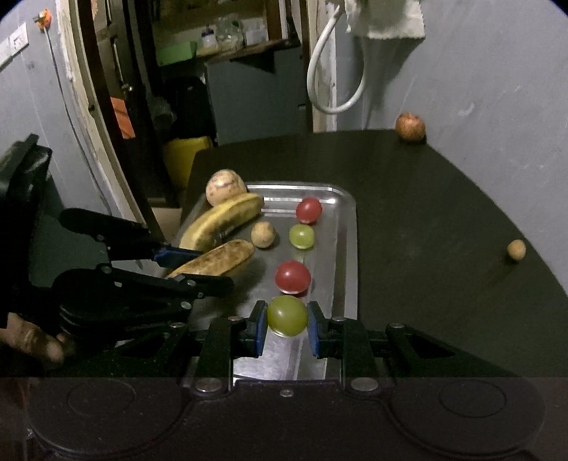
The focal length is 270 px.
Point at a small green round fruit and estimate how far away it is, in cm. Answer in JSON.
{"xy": [287, 312], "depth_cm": 13.6}
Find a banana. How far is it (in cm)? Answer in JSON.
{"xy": [208, 231], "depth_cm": 28.2}
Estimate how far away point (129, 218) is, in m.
0.859
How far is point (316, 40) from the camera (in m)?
0.592
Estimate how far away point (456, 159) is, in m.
0.411
